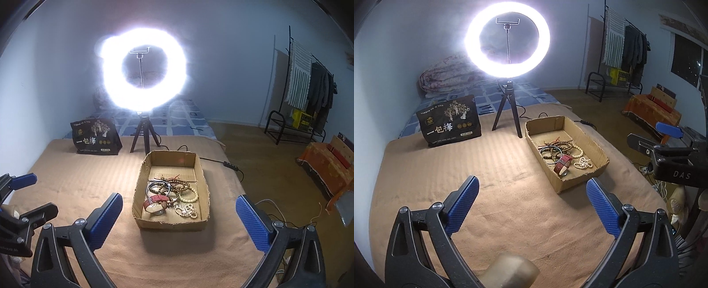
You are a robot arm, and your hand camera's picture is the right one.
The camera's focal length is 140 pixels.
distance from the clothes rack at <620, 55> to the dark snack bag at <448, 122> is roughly 2346 mm
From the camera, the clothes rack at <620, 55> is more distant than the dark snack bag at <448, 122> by 1051 mm.
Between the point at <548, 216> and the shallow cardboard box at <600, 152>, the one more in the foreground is the point at <548, 216>.
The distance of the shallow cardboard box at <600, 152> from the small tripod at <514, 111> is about 317 mm.
